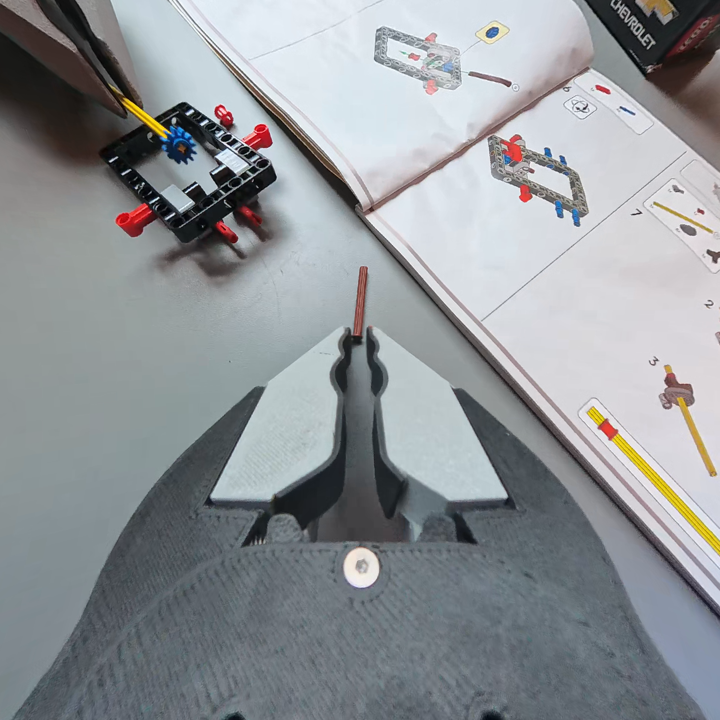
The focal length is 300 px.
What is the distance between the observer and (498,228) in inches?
6.57

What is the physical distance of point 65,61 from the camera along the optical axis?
0.461 ft

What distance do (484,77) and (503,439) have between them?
0.22 metres

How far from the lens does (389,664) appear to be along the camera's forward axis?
40 millimetres

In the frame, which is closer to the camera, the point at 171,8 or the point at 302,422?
the point at 302,422

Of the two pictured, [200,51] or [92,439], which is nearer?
[92,439]

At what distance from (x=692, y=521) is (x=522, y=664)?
0.537 ft

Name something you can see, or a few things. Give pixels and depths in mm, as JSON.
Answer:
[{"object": "gear", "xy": [177, 146], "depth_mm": 135}, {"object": "black box", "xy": [654, 31], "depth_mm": 194}, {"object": "brown axle", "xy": [360, 300], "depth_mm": 155}, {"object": "table", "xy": [428, 330], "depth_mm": 157}]

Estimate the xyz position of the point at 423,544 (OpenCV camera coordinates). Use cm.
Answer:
(1.1, 3.3, 5.4)

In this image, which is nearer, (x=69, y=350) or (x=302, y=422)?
(x=302, y=422)

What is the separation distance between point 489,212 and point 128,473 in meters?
0.22

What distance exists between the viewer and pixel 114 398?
140 mm

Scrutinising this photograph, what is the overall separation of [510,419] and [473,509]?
0.10 metres

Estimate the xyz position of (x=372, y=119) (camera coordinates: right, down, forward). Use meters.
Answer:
(0.007, -0.138, 0.174)

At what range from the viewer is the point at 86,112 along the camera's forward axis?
0.578 ft

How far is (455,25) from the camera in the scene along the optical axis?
194mm

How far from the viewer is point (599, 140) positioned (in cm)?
18.4

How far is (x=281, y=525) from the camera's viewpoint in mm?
59
